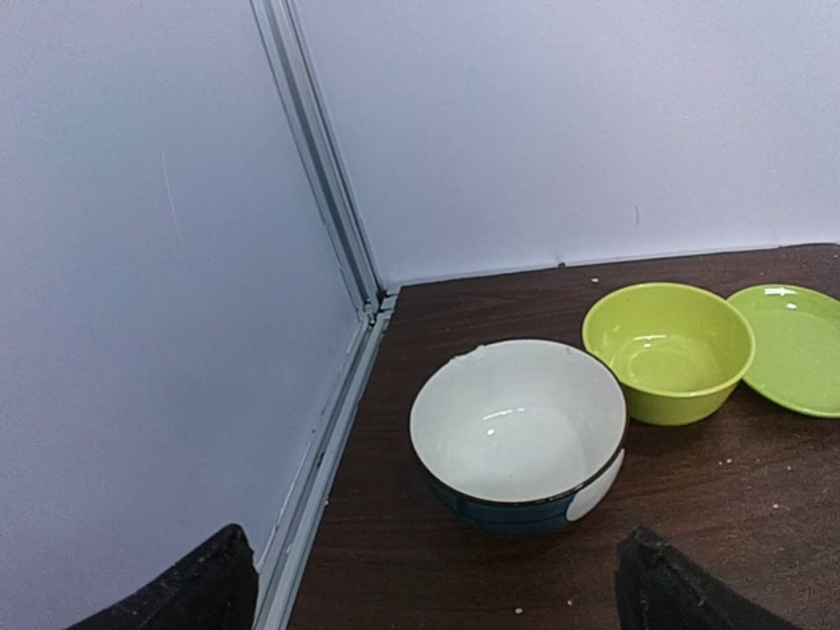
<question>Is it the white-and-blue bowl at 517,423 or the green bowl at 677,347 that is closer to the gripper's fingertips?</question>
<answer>The white-and-blue bowl</answer>
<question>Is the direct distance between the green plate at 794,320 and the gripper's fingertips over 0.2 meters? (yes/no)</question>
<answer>Yes</answer>
